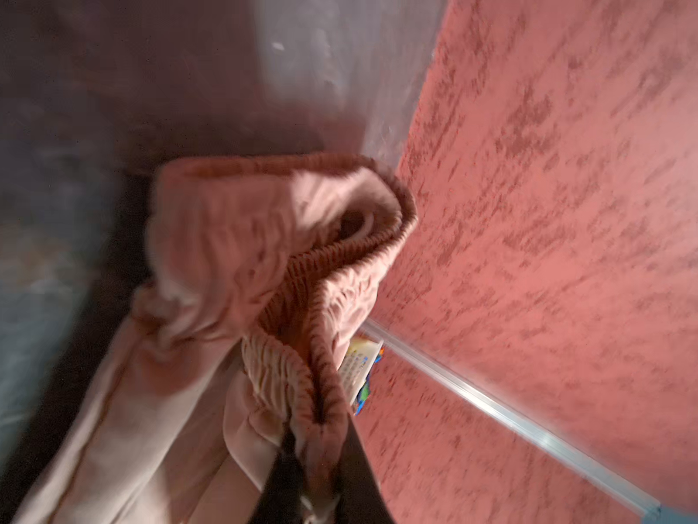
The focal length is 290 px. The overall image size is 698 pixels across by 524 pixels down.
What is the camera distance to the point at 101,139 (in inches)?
2.21

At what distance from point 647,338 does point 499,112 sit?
1.188ft

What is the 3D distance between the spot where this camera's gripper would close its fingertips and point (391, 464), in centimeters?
92.2

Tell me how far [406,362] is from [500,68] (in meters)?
0.84

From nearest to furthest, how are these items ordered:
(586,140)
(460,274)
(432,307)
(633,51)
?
(633,51) < (586,140) < (460,274) < (432,307)

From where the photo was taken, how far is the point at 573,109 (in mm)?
292

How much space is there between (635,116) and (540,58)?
0.300 ft

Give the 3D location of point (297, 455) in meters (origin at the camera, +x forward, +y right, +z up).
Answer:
(0.073, -0.013, -0.045)

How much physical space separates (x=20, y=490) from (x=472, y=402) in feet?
3.47

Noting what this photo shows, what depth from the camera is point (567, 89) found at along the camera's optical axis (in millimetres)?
283

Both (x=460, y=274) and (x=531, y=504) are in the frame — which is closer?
(x=460, y=274)

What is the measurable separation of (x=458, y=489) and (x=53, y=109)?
42.56 inches

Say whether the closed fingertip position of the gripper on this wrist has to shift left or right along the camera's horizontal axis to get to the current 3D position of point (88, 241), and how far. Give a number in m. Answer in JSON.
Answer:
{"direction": "left", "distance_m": 0.051}

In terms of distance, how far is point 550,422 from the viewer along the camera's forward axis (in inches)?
32.79

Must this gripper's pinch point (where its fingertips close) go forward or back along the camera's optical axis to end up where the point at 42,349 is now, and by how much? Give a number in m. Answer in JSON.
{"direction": "back", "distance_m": 0.029}

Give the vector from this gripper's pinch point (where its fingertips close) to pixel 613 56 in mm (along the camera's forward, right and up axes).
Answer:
(160, 217, 202)

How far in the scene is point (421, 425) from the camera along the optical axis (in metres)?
0.92

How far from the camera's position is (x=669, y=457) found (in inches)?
25.11

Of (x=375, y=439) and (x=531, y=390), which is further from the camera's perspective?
(x=375, y=439)

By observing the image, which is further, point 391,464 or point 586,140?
point 391,464

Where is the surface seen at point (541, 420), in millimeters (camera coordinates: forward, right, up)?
(852, 511, -398)

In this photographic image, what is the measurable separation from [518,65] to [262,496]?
0.36 meters

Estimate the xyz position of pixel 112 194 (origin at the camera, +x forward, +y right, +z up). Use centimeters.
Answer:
(6.4, -5.6, 1.5)

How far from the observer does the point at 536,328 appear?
55.0cm

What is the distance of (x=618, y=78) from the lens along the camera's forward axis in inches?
10.31

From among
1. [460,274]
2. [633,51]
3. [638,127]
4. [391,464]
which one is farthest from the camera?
[391,464]

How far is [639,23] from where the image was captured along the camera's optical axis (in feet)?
0.77
